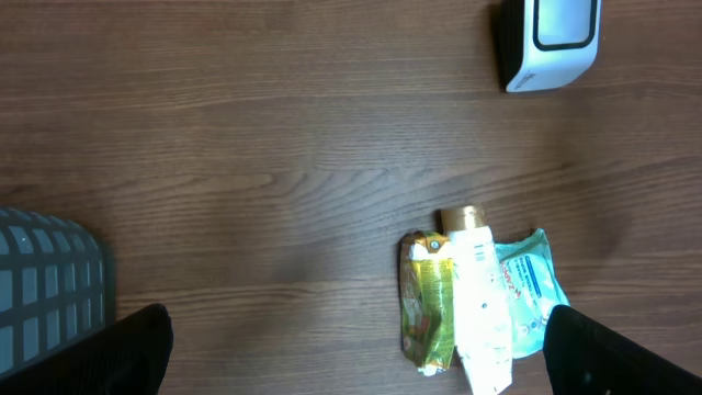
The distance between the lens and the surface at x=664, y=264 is 0.44 meters.
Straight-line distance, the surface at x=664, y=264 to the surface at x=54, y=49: 0.77 meters.
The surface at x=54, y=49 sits 0.40 meters from the camera.
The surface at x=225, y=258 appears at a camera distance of 0.39 meters.
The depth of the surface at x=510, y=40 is 0.41 meters.
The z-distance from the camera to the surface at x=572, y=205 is 0.44 meters.
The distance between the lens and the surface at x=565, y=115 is 0.45 meters.
